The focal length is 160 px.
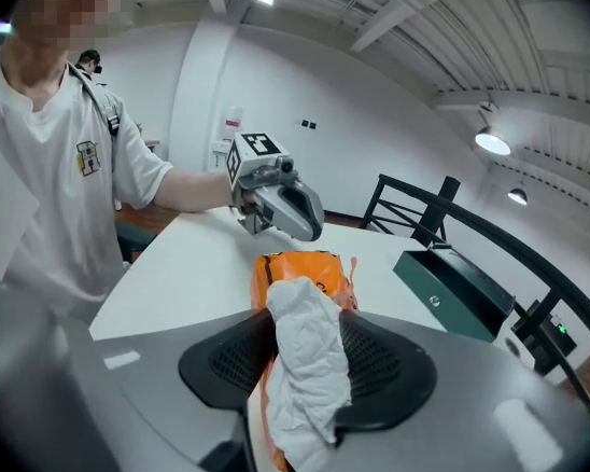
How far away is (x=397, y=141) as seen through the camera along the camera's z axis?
223.9cm

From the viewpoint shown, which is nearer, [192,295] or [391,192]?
[192,295]

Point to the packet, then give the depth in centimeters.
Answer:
(299,273), 11.2 centimeters

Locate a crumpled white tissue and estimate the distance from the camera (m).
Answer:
(309, 368), 0.078 m

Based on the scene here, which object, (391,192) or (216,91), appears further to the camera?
(391,192)

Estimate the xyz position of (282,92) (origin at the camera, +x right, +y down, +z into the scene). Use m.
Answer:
(-0.197, -1.990, 1.814)

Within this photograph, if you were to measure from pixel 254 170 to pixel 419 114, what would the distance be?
3462 mm

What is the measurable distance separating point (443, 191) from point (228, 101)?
306.8 cm

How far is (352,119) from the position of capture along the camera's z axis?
2.059 meters

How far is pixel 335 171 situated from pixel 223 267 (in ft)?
8.589

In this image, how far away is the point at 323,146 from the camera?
89.07 inches

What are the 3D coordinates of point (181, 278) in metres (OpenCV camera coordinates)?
(-0.147, 0.055, 0.185)

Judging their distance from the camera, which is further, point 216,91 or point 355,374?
point 216,91

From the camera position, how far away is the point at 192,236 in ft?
0.858

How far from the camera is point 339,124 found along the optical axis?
209.8cm

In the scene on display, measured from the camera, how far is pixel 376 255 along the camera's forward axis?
35.5 centimetres

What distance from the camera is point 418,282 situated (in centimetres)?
24.7

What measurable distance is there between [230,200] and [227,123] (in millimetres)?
1946

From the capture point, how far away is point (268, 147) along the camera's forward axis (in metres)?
0.235
